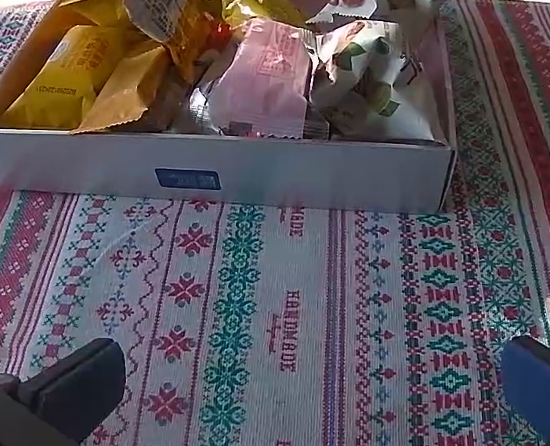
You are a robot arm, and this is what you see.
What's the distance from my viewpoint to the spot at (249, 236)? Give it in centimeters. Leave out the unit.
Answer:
28.0
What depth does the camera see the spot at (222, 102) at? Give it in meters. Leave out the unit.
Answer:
0.249
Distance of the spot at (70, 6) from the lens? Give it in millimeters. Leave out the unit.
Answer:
327
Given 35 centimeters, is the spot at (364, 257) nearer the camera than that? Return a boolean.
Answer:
true
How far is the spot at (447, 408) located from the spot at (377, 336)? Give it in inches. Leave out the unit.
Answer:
1.7
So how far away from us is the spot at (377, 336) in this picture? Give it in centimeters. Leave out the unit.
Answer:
24.2
